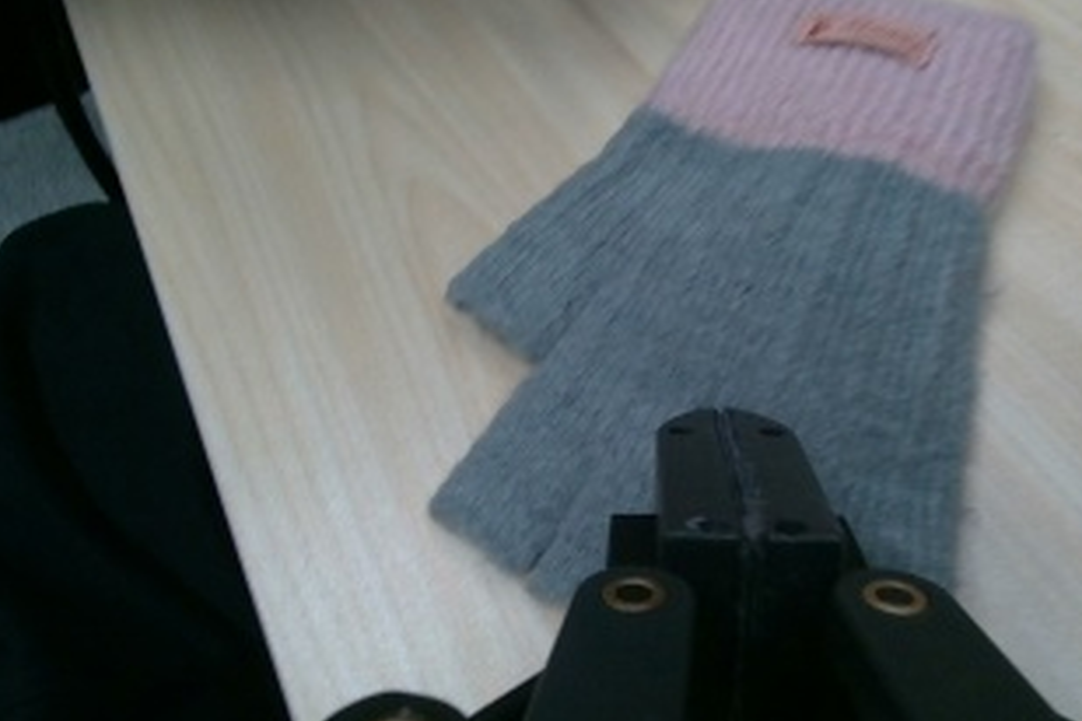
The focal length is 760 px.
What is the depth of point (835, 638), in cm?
6.9
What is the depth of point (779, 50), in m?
0.18
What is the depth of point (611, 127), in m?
0.19
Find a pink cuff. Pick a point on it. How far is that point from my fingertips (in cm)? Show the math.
Where the fingertips would meet: pixel (702, 471), depth ~ 11.2 cm
Pink cuff: pixel (849, 71), depth ~ 16.8 cm
Ahead = object depth - fingertip depth = 16.8 - 11.2 = 5.6 cm
Right of the fingertips ~ 3.7 cm
Down from the fingertips ~ -8.5 cm
Straight-line distance = sqrt(ahead**2 + right**2 + down**2) = sqrt(5.6**2 + 3.7**2 + (-8.5)**2) = 10.8 cm
